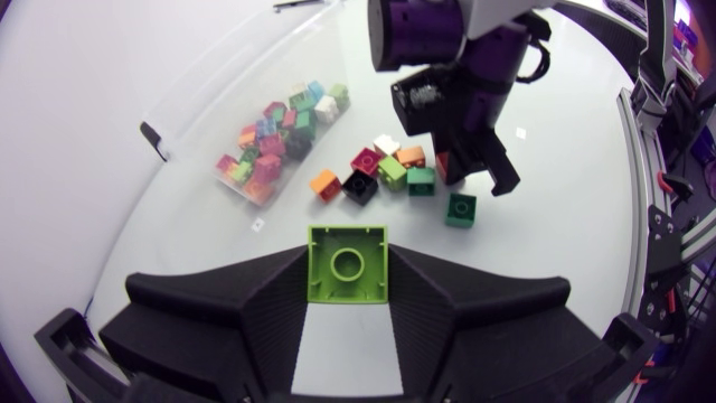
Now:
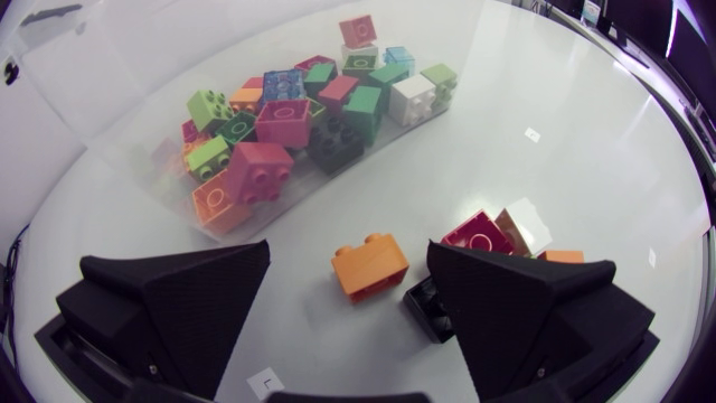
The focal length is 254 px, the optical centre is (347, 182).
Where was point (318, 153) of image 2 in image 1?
[291, 153]
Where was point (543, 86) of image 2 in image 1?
hidden
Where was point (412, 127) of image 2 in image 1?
[333, 122]
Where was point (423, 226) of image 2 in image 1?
[347, 165]
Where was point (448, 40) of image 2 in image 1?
[329, 78]
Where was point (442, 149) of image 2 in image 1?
[350, 127]
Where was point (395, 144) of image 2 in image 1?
[326, 134]
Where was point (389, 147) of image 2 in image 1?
[324, 136]
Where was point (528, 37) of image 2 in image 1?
hidden
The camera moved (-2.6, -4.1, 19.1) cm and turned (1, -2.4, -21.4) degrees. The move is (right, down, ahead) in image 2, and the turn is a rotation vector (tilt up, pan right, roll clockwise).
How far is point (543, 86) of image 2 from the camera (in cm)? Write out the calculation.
In image 1: hidden, so can't triangulate
Depth ≈ 23.8 cm
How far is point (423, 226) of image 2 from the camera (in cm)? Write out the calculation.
In image 1: (347, 165)
Lens distortion: small
With the camera's turn undone = (347, 165) rotated by (-1, 2.4, 21.4) degrees = (363, 172)
Shift in x = 363 - 423 = -60 px
Pixels from centre = 363 - 347 = 16 px
Depth = (focal length · move right - pixels from centre · move ahead) / shift = (254 · (-2.6) - 16 · 19.1) / (-60) = (-660.4 - 305.6) / (-60) = -966 / (-60) = 16.1 cm
